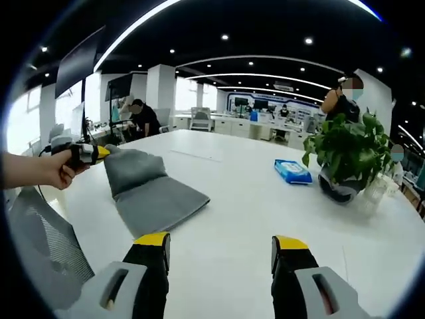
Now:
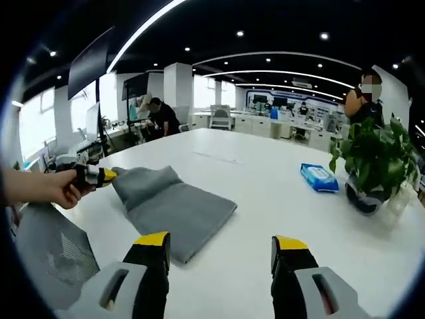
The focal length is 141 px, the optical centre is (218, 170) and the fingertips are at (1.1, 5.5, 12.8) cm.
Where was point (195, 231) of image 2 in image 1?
[169, 219]
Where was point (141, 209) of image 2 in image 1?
[127, 196]
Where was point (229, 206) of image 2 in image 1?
[202, 198]
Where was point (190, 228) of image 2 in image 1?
[167, 217]
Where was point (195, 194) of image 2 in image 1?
[177, 187]
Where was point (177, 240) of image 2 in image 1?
[155, 227]
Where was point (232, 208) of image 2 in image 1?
[205, 200]
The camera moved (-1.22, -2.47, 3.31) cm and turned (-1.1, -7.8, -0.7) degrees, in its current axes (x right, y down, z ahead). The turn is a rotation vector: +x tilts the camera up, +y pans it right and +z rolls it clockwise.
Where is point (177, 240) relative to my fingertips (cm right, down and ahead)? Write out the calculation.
Same point in image 1: (155, 227)
Lens distortion: too large to triangulate
Depth by eye ≈ 23.6 cm
Right of the camera ≈ -7.8 cm
Down from the camera ≈ 13.5 cm
From the fingertips = (right, down, depth) − fingertips = (-7.8, 13.5, 23.6) − (1.1, 5.5, 12.8) = (-8.9, 8.0, 10.8) cm
Between the fingers? no
